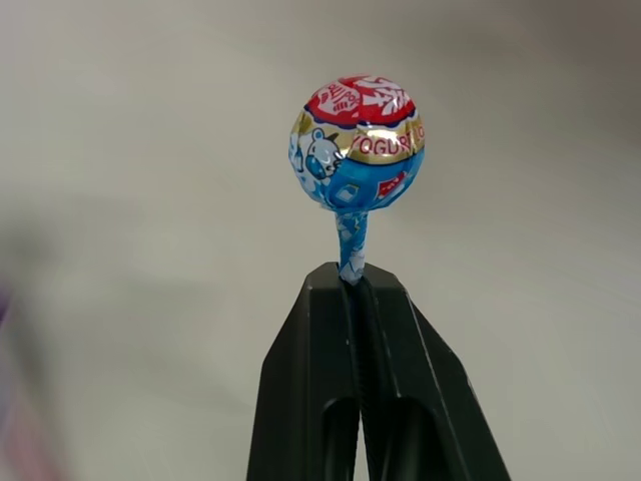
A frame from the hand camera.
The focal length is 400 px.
How far off is the blue lollipop at (358,137) from whoever took this picture?
7.2 cm, roughly.
How far off is the spot at (375,368) from whoever took this picture?
6.5 cm, roughly.
How far off is the spot at (365,181) from whoever took this picture?
7.4 cm, roughly.
How far off is the spot at (316,312) from whoever took this picture?
7.1 cm, roughly.
